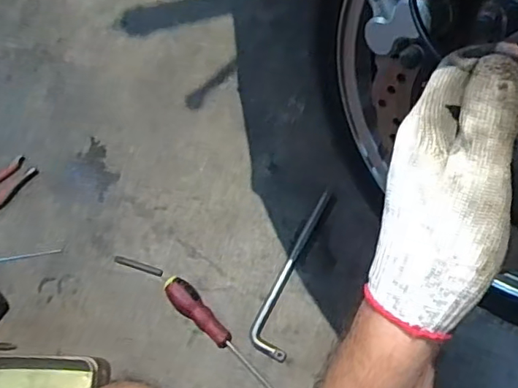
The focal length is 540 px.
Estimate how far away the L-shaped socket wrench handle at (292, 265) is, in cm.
77.7
